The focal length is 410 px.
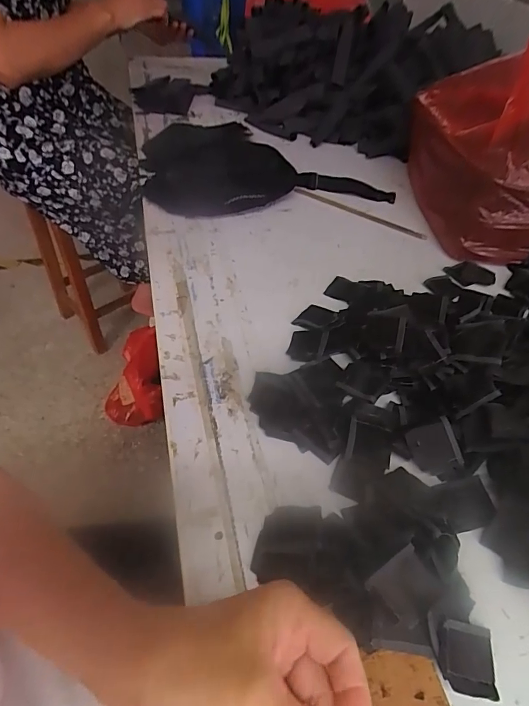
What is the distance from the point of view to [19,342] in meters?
1.570

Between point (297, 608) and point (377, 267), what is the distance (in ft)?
1.840

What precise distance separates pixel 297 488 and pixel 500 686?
227 mm

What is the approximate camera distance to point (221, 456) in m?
0.435

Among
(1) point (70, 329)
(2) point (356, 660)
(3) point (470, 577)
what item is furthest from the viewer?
(1) point (70, 329)

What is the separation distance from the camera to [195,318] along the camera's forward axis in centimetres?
57.5

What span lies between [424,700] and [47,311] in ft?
5.971

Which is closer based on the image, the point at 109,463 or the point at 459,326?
the point at 459,326

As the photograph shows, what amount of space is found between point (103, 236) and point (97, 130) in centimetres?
26.4

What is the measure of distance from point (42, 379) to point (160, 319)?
3.626 ft

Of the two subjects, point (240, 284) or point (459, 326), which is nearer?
point (459, 326)

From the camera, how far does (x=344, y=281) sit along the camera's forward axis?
64.1 cm

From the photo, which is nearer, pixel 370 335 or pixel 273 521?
pixel 273 521

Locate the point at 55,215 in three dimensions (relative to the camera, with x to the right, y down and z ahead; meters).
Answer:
(-0.563, -0.370, 1.163)

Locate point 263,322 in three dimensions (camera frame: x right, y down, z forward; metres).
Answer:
(-0.001, -0.041, 0.574)

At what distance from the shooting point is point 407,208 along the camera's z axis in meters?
0.805

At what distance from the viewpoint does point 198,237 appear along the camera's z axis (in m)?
0.714

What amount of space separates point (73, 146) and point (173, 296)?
2.265 ft

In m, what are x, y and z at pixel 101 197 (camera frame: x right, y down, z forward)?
(-0.418, -0.398, 1.103)

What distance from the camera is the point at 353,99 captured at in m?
0.998

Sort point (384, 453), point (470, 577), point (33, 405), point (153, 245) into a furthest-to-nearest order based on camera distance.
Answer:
point (33, 405) > point (153, 245) > point (384, 453) > point (470, 577)

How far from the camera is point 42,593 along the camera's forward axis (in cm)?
20.7

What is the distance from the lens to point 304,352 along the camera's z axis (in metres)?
0.521
